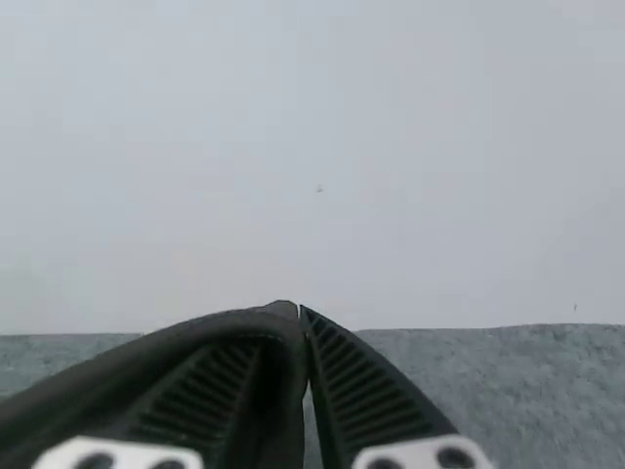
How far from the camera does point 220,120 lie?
34.0 cm

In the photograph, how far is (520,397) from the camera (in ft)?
1.181

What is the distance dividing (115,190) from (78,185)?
0.028 metres

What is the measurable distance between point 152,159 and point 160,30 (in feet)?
0.316

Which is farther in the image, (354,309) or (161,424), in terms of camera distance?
(354,309)

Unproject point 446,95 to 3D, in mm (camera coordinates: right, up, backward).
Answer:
(97, 108, -341)

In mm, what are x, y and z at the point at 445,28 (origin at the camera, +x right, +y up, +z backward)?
(89, 148, -318)

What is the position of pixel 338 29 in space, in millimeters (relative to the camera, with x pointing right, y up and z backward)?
(12, 146, -314)

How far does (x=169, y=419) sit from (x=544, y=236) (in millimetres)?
402

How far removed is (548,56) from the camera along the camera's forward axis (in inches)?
13.02

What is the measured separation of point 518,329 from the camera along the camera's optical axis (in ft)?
1.417

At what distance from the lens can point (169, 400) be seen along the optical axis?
3.38 inches

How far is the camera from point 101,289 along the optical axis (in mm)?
406

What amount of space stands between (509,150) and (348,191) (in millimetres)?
137

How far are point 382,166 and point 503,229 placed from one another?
13.0cm

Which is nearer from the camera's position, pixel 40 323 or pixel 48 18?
pixel 48 18

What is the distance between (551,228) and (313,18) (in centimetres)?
27.6

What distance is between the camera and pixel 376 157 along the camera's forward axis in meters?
0.364

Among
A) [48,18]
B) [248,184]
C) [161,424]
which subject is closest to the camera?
[161,424]

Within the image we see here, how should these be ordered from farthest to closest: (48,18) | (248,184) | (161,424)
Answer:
(248,184) > (48,18) > (161,424)

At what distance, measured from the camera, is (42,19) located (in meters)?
0.293

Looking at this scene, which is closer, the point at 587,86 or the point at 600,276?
the point at 587,86

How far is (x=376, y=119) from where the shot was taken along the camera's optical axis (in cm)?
34.8
